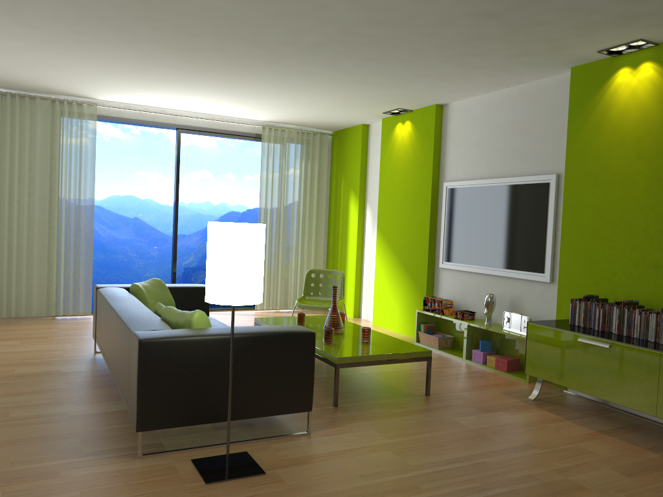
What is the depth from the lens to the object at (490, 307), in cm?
543.9
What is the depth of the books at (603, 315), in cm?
419.1
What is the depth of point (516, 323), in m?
5.071
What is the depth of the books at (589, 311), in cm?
429.6
